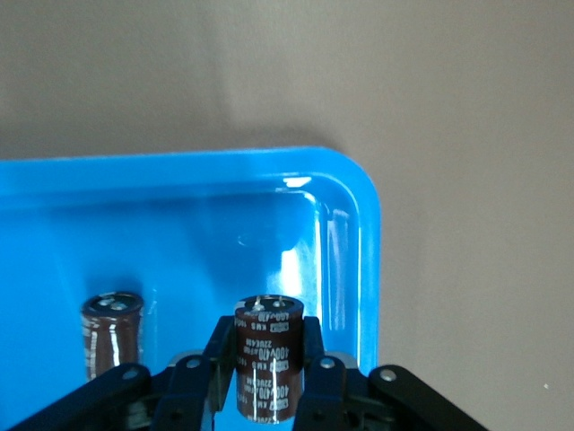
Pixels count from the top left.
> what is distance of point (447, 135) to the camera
207 mm.
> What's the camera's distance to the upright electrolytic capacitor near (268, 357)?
135 mm.
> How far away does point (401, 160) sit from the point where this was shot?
206 mm.
